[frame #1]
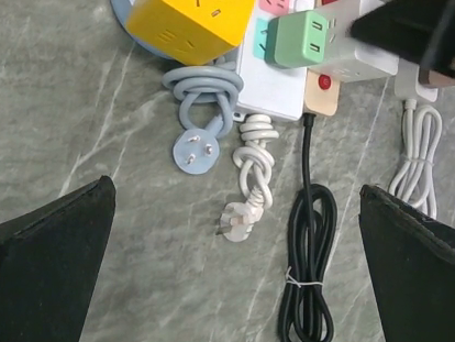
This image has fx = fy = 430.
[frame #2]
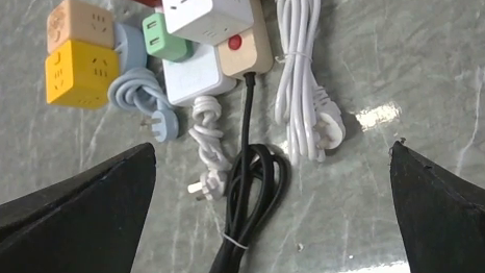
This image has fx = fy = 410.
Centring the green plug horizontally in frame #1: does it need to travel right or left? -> left
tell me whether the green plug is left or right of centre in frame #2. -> left
